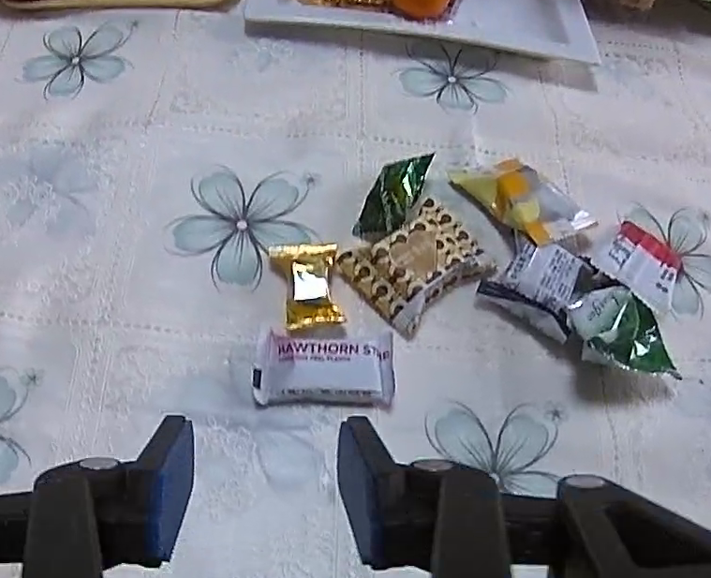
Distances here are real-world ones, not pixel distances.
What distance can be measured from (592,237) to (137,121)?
0.906 feet

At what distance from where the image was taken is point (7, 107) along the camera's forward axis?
397 mm

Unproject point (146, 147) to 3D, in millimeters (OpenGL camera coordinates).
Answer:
(-120, 82, -386)

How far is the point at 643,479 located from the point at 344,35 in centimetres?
33.5

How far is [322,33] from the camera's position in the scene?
0.455 meters

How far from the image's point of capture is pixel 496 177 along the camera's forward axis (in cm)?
38.3

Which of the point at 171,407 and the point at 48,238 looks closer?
the point at 171,407

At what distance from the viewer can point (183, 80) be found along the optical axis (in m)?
0.420

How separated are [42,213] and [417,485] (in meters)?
0.316

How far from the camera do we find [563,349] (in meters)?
0.347

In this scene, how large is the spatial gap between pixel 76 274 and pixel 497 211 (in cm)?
22.7

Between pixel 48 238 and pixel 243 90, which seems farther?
pixel 243 90

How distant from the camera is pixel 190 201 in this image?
1.221ft

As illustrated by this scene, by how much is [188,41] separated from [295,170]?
13.4 centimetres

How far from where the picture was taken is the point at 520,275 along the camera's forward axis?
342 mm

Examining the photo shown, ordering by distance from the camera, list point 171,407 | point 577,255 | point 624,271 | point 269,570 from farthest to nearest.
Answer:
point 577,255, point 624,271, point 171,407, point 269,570

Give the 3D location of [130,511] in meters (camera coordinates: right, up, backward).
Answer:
(-0.033, -0.034, -0.099)

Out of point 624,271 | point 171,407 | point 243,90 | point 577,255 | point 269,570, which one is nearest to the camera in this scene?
point 269,570

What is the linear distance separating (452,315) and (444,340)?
0.015m

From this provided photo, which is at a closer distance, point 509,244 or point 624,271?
point 624,271

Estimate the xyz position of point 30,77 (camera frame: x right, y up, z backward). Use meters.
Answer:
(-0.213, 0.141, -0.413)

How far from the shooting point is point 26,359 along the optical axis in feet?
1.020

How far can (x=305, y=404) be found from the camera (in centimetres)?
31.7
